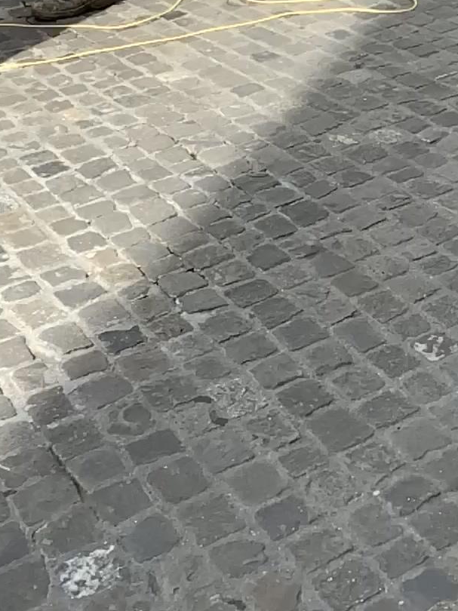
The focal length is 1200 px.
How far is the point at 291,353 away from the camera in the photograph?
2.45 meters

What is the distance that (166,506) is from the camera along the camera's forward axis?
2115mm

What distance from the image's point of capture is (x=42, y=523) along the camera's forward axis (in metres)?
2.10

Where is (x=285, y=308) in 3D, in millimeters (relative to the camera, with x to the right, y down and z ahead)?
(122, 5, 2591)

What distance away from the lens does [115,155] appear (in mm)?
3298

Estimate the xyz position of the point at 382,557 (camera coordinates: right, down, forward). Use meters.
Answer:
(0.25, 0.41, 1.97)

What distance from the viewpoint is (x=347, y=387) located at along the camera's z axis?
235 cm

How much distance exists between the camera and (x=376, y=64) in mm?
3686

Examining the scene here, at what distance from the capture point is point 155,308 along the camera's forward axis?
8.62ft

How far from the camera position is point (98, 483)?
7.14ft

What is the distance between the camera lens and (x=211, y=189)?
3.07 metres

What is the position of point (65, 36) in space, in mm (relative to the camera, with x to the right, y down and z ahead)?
(-562, -925, 4157)
